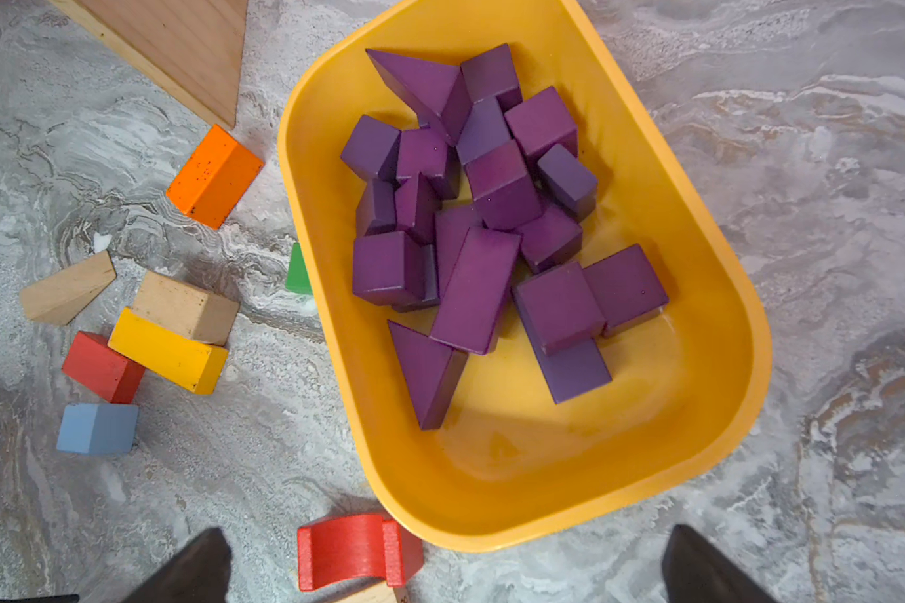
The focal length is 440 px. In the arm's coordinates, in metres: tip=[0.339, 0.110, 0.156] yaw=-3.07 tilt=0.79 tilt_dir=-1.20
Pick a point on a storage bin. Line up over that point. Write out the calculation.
Storage bin: at (559, 501)
Going straight down, the gripper lands at: (514, 493)
Error right in the picture ≈ 0.021 m
Error up in the picture ≈ 0.001 m
Picture right, in the arm's axes = (cos(yaw), sin(yaw)) = (cos(-3.07), sin(-3.07)) = (-0.997, -0.072)
Picture up, in the arm's axes = (-sin(yaw), cos(yaw)) = (0.072, -0.997)
Move = error right × picture right + error up × picture up = 0.021 × (-0.997, -0.072) + 0.001 × (0.072, -0.997) = (-0.021, -0.003) m
Target = tip + move = (0.339, 0.110) + (-0.021, -0.003) = (0.318, 0.107) m
Distance to move = √((-0.021)² + (-0.003)²) = 0.021 m
Lined up before moving (within 0.02 m)? 0.021 ≥ 0.02, so no
